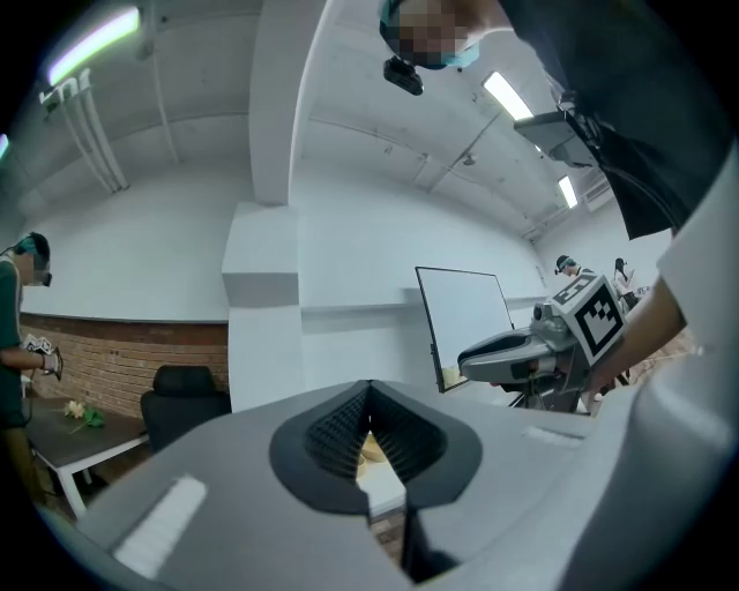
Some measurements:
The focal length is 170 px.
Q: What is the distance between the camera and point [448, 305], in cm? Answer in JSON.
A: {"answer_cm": 130.2}
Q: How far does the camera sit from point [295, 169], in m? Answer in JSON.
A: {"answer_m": 1.425}
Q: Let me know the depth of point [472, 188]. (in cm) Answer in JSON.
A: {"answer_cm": 213.4}
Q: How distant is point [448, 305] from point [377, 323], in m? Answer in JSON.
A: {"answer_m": 0.584}
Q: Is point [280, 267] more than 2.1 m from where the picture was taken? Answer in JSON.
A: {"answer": false}
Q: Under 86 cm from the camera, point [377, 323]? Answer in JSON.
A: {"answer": false}
